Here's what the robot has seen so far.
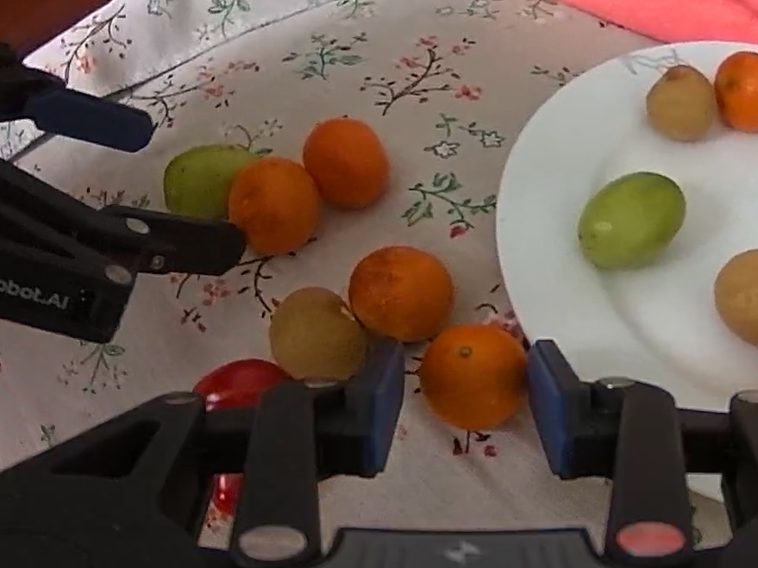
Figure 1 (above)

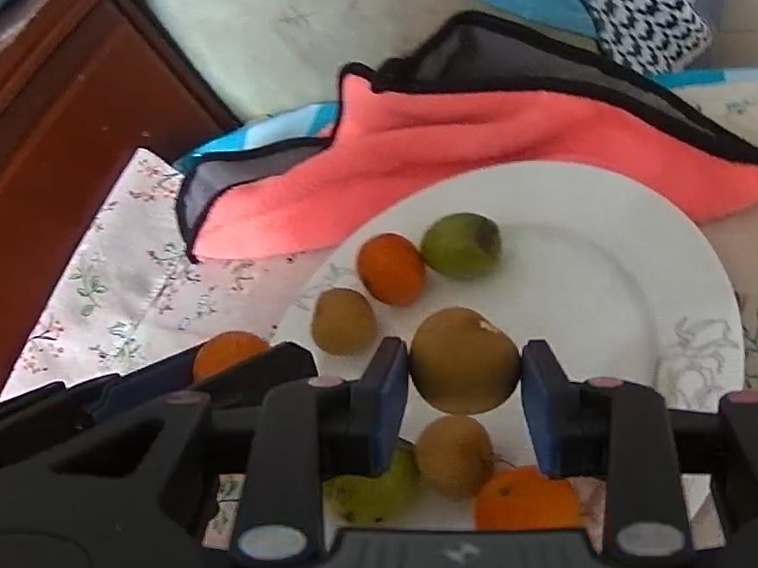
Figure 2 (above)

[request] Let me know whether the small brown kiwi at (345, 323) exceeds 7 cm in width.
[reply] No
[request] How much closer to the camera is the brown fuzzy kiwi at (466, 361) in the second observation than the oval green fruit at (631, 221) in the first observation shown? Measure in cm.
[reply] 6.0 cm
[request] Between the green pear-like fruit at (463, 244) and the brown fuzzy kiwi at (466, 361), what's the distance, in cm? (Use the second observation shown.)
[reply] About 13.1 cm
